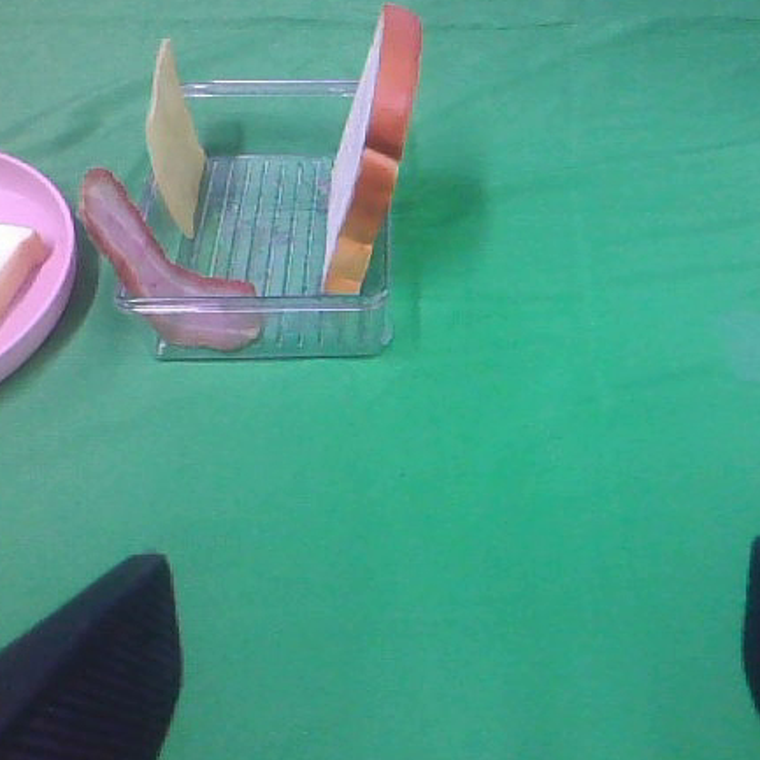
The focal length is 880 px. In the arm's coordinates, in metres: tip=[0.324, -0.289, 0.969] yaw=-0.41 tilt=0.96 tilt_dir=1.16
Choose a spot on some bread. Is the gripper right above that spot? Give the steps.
Bread: pixel (367, 162)
Going straight down, the gripper lands: below the image
Offset right in the image ≈ -0.033 m
Offset up in the image ≈ 0.278 m
Image right, in the arm's axes = (cos(yaw), sin(yaw)) = (cos(-0.41), sin(-0.41)) = (0.917, -0.399)
Image up, in the arm's axes = (-sin(yaw), cos(yaw)) = (0.399, 0.917)
Move = offset right * image right + offset up * image up = -0.033 * (0.917, -0.399) + 0.278 * (0.399, 0.917) = (0.081, 0.268) m
New position = tip + move = (0.324, -0.289) + (0.081, 0.268) = (0.405, -0.021) m
Length of the move = sqrt(0.081^2 + 0.268^2) = 0.280 m
Lined up (within 0.02 m)? 0.280 >= 0.02, so no
